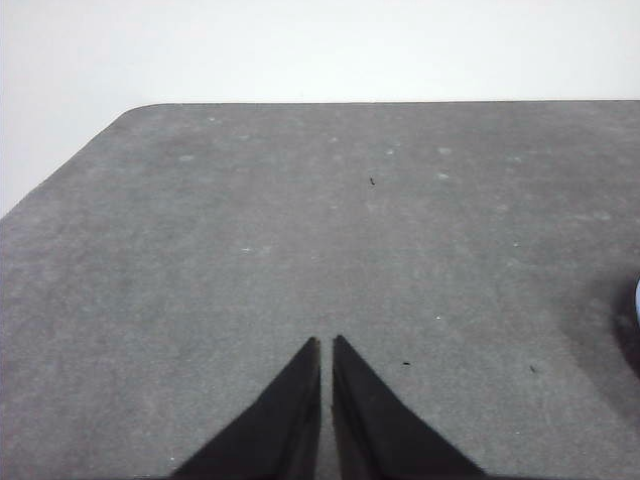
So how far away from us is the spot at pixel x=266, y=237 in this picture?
About 15.4 in.
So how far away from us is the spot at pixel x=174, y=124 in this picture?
About 25.2 in.
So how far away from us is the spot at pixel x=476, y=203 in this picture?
About 17.2 in.
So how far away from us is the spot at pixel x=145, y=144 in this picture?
About 22.8 in.
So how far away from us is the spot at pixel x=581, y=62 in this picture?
About 27.1 in.
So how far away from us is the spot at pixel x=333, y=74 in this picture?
About 27.2 in.
